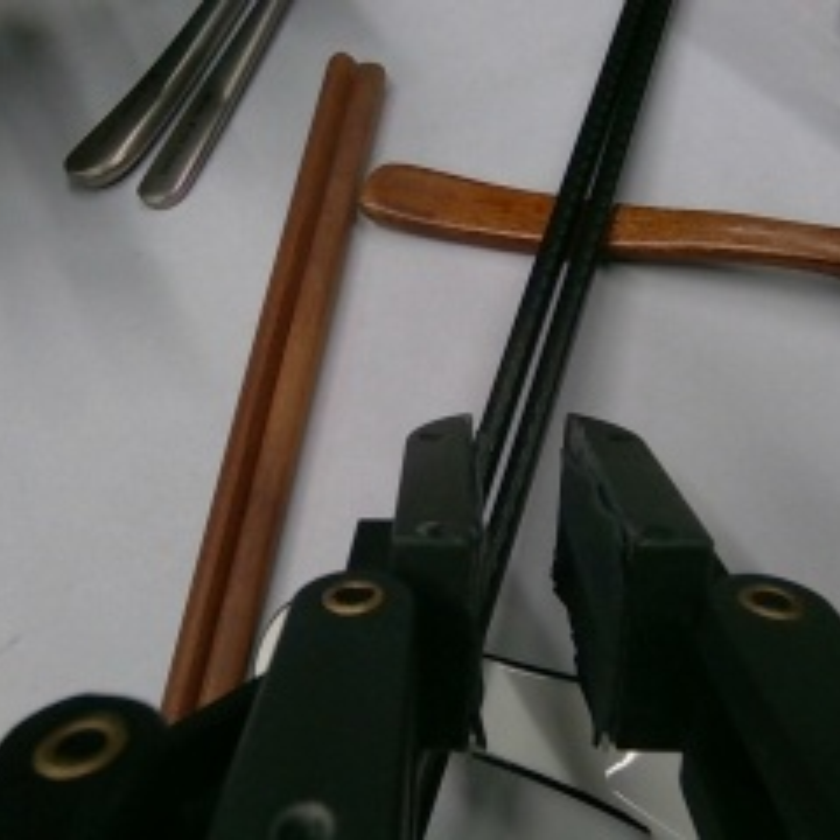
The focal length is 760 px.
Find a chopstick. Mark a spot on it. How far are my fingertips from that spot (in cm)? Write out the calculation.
Where the fingertips would meet: pixel (500, 464), depth: about 11.2 cm
Chopstick: pixel (257, 470), depth: about 14.4 cm
Forward = object depth - fingertip depth = 14.4 - 11.2 = 3.2 cm
Right of the fingertips: about -4.3 cm
Down from the fingertips: about 0.3 cm
Straight-line distance = sqrt(forward^2 + right^2 + down^2) = sqrt(3.2^2 + (-4.3)^2 + 0.3^2) = 5.4 cm
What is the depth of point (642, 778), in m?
0.101
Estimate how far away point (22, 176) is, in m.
0.213
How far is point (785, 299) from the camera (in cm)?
14.9
